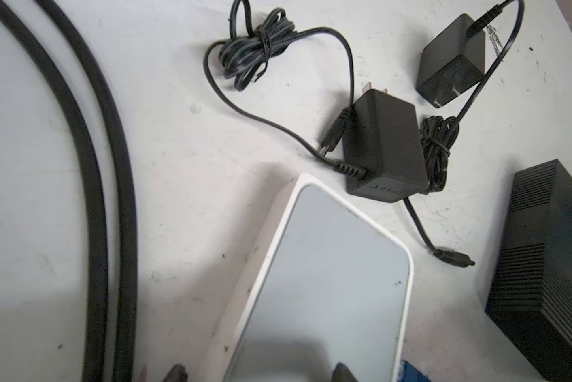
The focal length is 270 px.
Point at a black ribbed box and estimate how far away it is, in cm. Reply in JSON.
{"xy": [543, 306], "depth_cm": 15.4}
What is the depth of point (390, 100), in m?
0.149
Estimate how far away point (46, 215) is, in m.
0.095
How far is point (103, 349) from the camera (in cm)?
8.9
